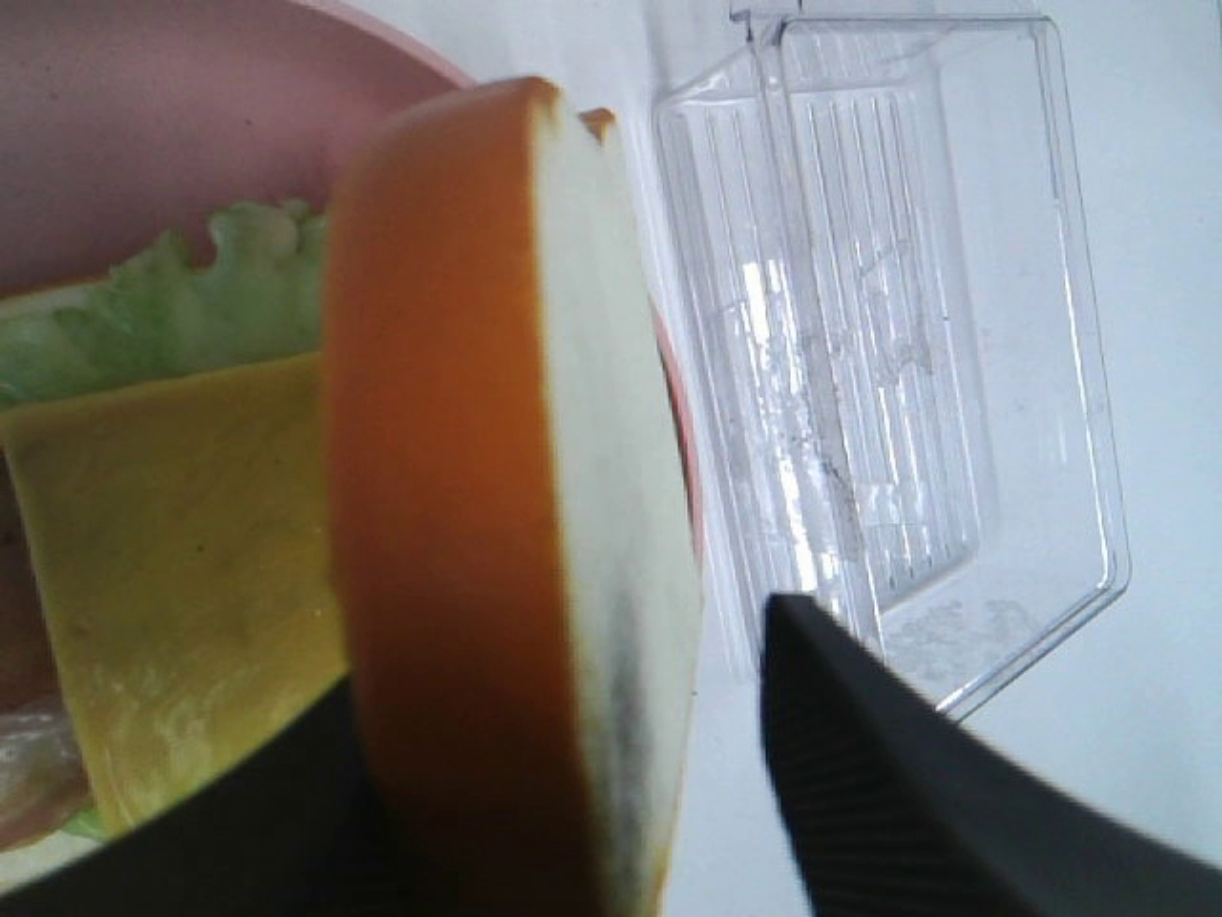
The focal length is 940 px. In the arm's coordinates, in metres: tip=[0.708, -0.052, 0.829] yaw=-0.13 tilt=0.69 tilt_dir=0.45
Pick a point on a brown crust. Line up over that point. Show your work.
Brown crust: pixel (440, 440)
Where the gripper would land: (339, 560)
Offset right in the image: about -0.041 m (measured parallel to the ground, though from here the point appears right of the landing spot)
Offset up in the image: about 0.030 m
Image right, in the arm's axes = (cos(yaw), sin(yaw)) = (cos(-0.13), sin(-0.13)) = (0.992, -0.130)
Image up, in the arm's axes = (-sin(yaw), cos(yaw)) = (0.130, 0.992)
Move = offset right * image right + offset up * image up = -0.041 * (0.992, -0.130) + 0.030 * (0.130, 0.992) = (-0.037, 0.035) m
Goal = tip + move = (0.708, -0.052) + (-0.037, 0.035) = (0.671, -0.017) m
Length of the move = sqrt((-0.037)^2 + 0.035^2) = 0.051 m
Already lined up (within 0.02 m)? 0.051 >= 0.02, so no
